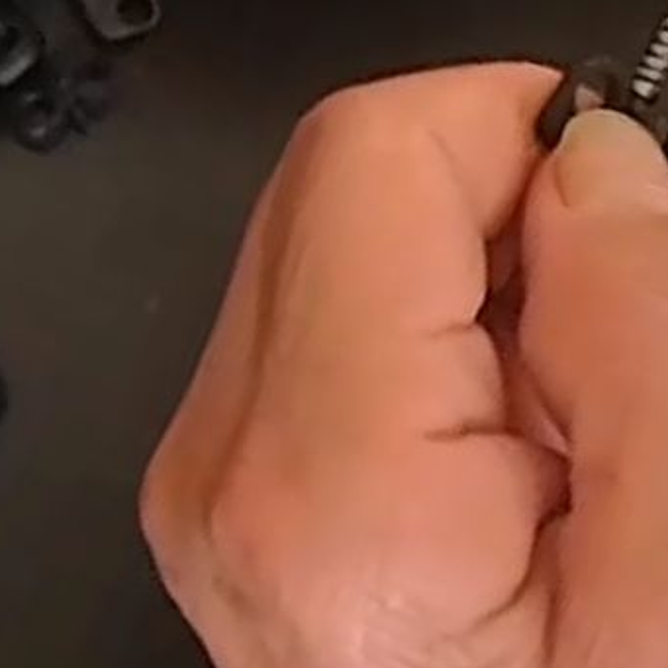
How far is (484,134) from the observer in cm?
15.7

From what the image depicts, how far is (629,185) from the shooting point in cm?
15.8

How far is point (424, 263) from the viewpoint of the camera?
5.79 inches

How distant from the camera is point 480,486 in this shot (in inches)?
5.65

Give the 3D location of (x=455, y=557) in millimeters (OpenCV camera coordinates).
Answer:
(12, 21, 140)

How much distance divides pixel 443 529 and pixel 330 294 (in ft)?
0.09

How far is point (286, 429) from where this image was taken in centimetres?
14.2

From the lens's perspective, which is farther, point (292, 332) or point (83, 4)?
point (83, 4)

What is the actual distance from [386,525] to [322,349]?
0.02 metres

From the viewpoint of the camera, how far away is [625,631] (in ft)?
0.45

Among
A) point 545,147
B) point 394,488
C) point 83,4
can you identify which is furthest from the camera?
point 83,4

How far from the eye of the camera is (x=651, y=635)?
0.454 feet

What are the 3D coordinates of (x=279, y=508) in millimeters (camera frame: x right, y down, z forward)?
(-5, 17, 141)

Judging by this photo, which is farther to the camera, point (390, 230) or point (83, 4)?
point (83, 4)

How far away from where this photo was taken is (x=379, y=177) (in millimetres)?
149

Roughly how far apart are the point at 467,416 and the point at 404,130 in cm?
3.0

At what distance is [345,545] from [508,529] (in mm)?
17

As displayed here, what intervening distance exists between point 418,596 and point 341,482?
0.01 meters

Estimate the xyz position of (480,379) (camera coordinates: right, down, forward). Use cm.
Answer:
(1.5, 0.5, 14.7)

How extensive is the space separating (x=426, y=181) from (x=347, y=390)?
2.4 centimetres

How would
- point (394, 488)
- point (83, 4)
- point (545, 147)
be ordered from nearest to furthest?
point (394, 488) < point (545, 147) < point (83, 4)

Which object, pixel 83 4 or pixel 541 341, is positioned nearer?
pixel 541 341

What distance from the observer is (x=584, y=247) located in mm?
151
